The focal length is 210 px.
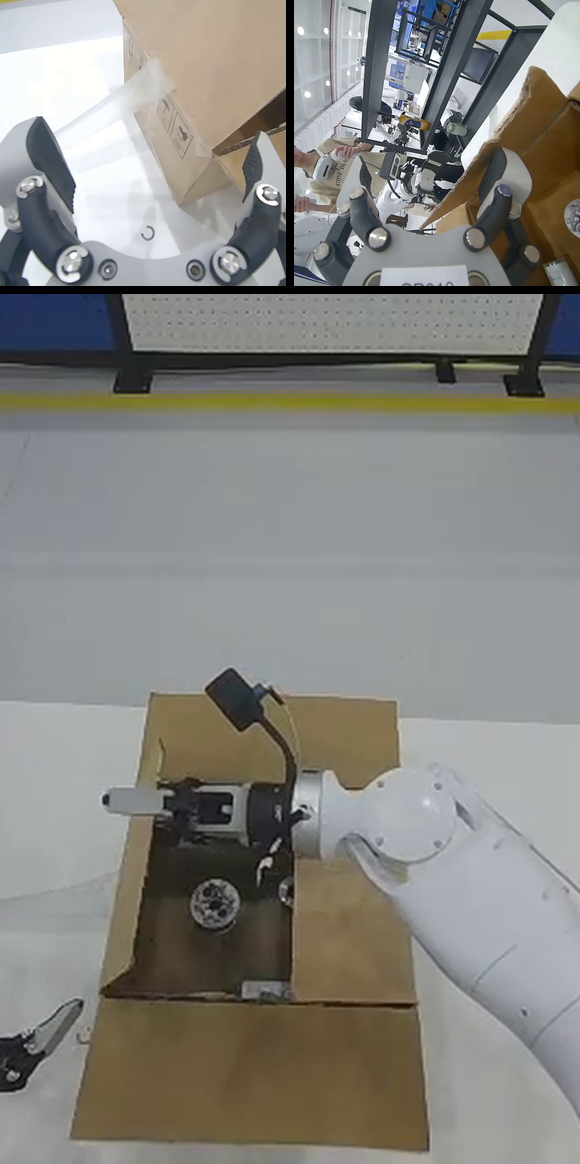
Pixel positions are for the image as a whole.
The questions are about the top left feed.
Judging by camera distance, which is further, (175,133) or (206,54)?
(175,133)

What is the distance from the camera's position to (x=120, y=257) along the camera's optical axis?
0.210 ft

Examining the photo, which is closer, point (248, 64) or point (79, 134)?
point (248, 64)

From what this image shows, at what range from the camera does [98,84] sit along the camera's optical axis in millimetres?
432

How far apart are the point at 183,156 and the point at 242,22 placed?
14.0cm

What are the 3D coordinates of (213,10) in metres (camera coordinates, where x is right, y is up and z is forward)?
(0.063, 0.120, 0.175)

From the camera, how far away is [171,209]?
0.312 meters

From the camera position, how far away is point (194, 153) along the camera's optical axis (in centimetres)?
20.6

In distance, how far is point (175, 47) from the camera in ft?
0.682

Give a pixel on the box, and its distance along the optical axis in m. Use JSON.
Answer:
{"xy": [231, 58], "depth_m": 0.161}

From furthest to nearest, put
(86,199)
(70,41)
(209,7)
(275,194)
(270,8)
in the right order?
(70,41) > (86,199) > (209,7) > (270,8) > (275,194)

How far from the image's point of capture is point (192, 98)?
0.190m

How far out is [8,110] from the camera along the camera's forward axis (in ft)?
1.267

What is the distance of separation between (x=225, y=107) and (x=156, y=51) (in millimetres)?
115

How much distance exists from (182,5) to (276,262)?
0.346 meters

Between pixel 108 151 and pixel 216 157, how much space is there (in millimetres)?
218

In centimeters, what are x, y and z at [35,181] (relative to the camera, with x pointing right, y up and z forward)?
(-4.0, -1.4, 7.9)

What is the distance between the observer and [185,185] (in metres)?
0.262
